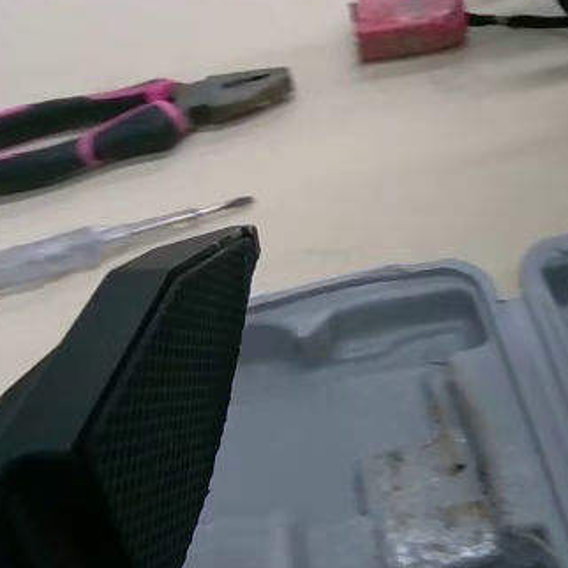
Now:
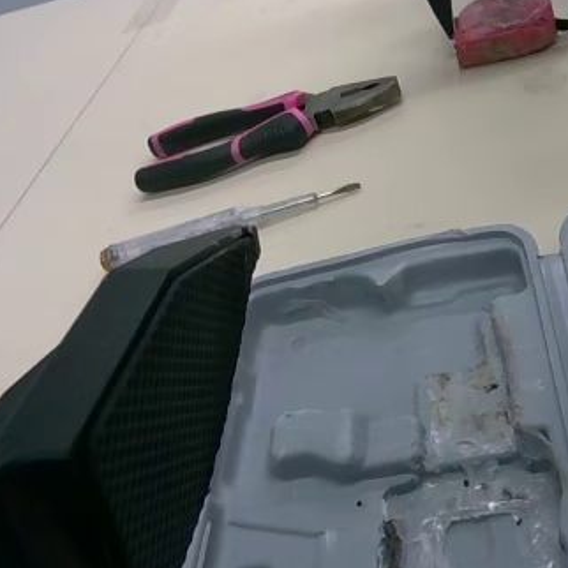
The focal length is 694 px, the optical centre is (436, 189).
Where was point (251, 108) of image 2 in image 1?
[101, 97]
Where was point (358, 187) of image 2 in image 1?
[251, 202]
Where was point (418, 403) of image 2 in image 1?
[365, 493]
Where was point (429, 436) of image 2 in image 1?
[387, 542]
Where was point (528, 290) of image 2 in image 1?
[491, 343]
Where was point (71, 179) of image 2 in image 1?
out of view
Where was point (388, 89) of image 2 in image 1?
[279, 82]
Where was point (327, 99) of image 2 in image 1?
[202, 91]
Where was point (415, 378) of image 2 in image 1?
[355, 458]
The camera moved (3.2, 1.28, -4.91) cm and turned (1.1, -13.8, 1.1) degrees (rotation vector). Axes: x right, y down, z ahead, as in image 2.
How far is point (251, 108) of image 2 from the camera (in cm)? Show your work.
Match in image 1: (101, 97)
Lens distortion: small
Without the rotation = (101, 97) rotated by (-1.1, 13.8, -1.1) degrees = (288, 122)
Disparity in x = 288 - 251 = 37 px
Pixels from centre = 288 - 436 = -148 px
Depth = (focal length * move right - pixels from centre * move ahead) / disparity = (694 * 3.2 - (-148) * (-4.91)) / 37 = (2220.8 - 726.68) / 37 = 1494.12 / 37 = 40.4 cm
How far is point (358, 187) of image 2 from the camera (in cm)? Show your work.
Match in image 1: (251, 202)
Lens distortion: small
Without the rotation = (251, 202) rotated by (-1.1, 13.8, -1.1) degrees = (423, 217)
Disparity in x = 423 - 358 = 65 px
Pixels from centre = 423 - 436 = -13 px
Depth = (focal length * move right - pixels from centre * move ahead) / disparity = (694 * 3.2 - (-13) * (-4.91)) / 65 = (2220.8 - 63.83) / 65 = 2156.97 / 65 = 33.2 cm
